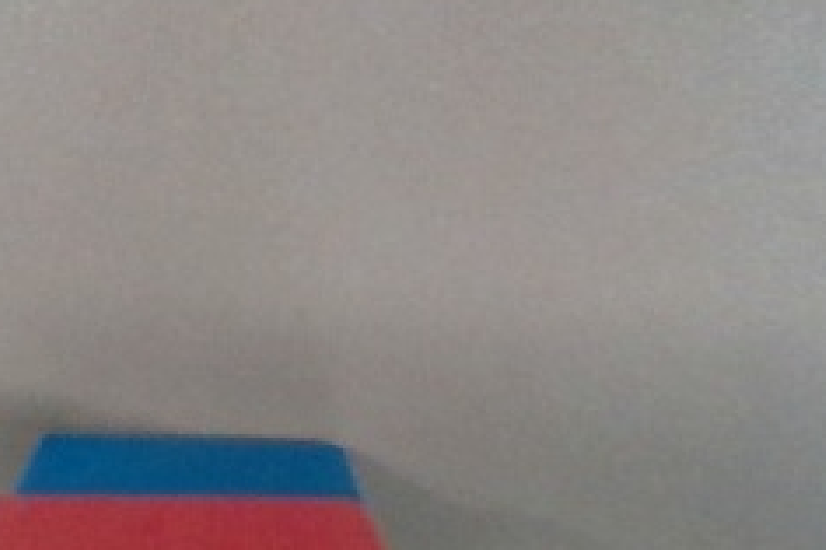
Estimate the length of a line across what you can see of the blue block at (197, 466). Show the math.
Actual size ≈ 4.8 cm
Edges: (29, 465), (348, 468)
Size in pixels = √((348 − 29)² + (468 − 465)²) = 319 px
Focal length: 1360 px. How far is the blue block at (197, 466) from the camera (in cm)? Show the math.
Distance = focal length × actual size / size in pixels = 1360 × 4.8 / 319 = 20.5 cm
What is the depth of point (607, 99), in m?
0.216
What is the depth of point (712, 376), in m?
0.220
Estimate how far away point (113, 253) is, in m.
0.214
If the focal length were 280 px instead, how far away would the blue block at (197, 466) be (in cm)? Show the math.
Distance = focal length × actual size / size in pixels = 280 × 4.8 / 319 = 4.2 cm
